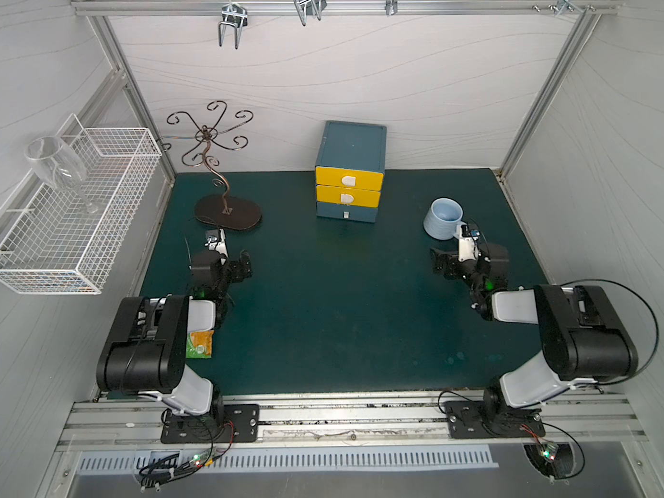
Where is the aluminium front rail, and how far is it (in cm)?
(98, 424), 76.3 cm
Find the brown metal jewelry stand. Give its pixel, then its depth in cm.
(216, 210), 110.7 cm
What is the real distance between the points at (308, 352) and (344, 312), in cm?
13.4
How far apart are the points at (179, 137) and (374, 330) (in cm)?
69.3
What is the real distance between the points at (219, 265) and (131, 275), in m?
0.44
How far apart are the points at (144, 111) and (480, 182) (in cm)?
112.1
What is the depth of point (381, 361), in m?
0.84
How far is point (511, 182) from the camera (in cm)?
126.9
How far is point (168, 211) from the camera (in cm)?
112.1
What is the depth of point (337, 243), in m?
1.11
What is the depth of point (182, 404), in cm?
56.2
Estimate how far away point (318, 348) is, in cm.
85.3
